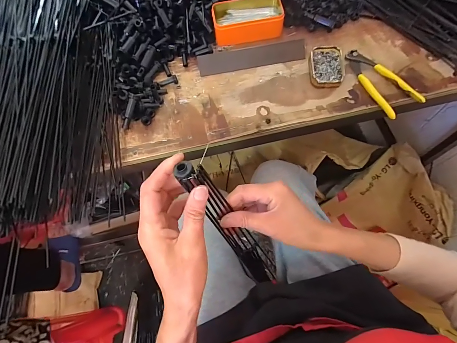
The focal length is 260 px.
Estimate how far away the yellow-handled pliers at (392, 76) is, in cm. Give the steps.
Opposite edges: (354, 50), (422, 103)
Real size across the line of sight: about 16.2 cm
Size in the image = sqrt((422 - 354)^2 + (103 - 50)^2) = 86 px
Depth = focal length * real size / size in the image = 260 * 16.2 / 86 = 49.0 cm
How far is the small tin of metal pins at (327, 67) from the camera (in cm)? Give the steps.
Opposite edges: (327, 46), (327, 87)
Real size across the line of sight: about 8.1 cm
Size in the image = 87 - 46 = 41 px
Depth = focal length * real size / size in the image = 260 * 8.1 / 41 = 51.4 cm
